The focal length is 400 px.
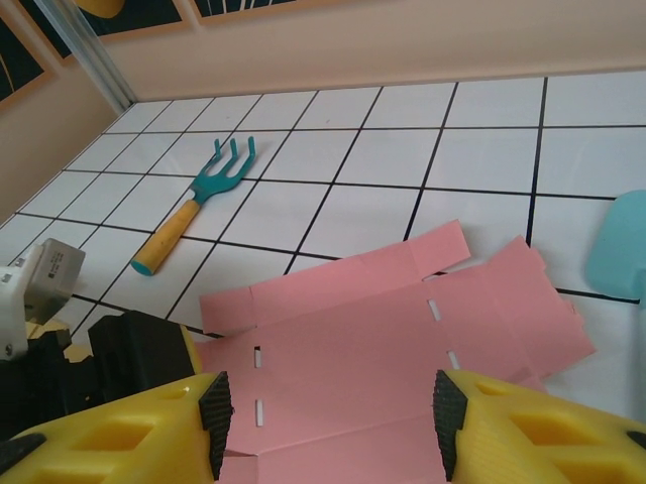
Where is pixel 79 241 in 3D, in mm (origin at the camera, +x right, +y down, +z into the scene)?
(-313, -6, 509)

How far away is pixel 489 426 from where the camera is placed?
65 millimetres

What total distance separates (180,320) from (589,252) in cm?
35.2

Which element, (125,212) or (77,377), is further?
(125,212)

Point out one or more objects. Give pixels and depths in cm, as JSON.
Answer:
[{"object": "paper box", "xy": [384, 334], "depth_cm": 30.6}, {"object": "garden fork", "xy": [193, 207], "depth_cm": 46.3}]

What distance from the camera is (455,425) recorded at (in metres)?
0.080

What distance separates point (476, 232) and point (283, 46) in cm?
43.4

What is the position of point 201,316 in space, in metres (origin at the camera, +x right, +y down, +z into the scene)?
(-0.112, 0.065, 0.369)

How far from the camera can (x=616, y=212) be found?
29.4 cm

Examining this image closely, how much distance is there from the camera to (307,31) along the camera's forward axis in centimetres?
56.9

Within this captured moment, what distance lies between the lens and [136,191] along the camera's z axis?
55.0 cm

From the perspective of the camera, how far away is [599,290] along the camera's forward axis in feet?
0.913

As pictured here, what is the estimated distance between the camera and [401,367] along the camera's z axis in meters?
0.286

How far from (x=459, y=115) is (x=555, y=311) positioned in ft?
0.869

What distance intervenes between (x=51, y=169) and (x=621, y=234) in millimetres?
819

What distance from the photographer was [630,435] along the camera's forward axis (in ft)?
0.202

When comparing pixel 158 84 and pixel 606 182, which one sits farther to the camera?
pixel 158 84

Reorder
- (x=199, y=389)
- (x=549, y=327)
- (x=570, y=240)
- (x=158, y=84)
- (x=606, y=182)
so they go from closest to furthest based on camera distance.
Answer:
(x=199, y=389) < (x=549, y=327) < (x=570, y=240) < (x=606, y=182) < (x=158, y=84)
